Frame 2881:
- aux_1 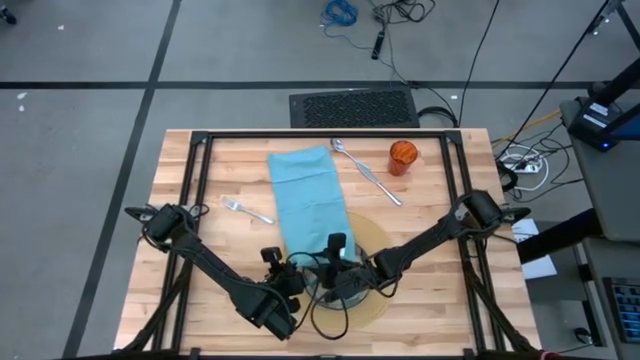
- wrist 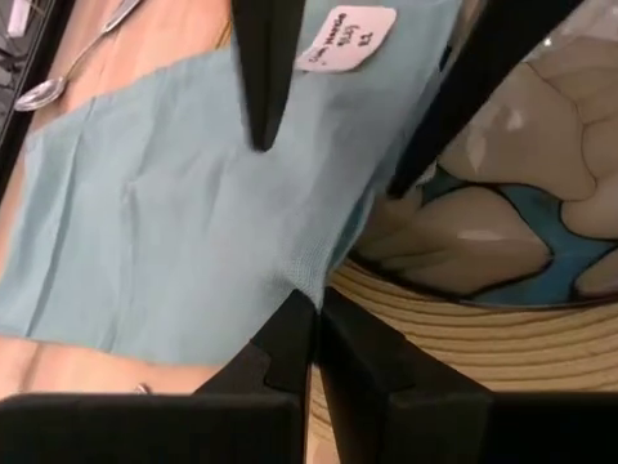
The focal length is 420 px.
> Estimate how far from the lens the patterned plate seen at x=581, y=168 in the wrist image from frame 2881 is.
Approx. 164 mm.
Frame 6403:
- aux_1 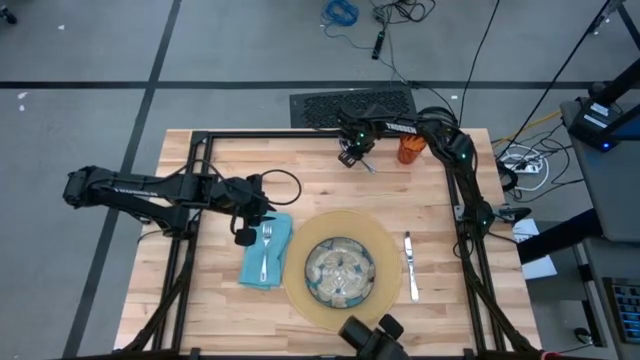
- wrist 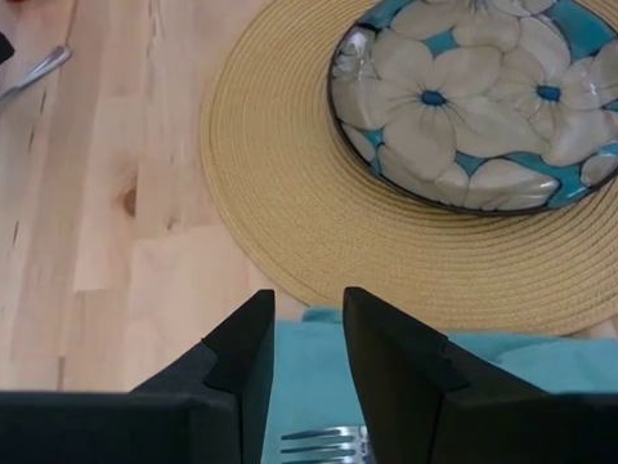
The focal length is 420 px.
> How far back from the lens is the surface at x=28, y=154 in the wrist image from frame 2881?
Approx. 400 mm.
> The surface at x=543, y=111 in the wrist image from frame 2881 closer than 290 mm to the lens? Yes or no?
Yes.
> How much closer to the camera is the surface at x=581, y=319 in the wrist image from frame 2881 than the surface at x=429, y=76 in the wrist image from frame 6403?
180 mm.
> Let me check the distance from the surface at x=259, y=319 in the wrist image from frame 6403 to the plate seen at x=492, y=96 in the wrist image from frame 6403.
Approx. 306 mm.
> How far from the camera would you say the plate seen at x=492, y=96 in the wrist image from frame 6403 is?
Approx. 325 mm.
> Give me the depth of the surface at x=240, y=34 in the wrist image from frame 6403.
Approx. 380 mm.
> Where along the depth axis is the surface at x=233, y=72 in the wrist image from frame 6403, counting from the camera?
Approx. 362 mm.
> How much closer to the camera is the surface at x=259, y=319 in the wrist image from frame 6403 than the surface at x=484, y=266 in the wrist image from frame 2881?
84 mm.
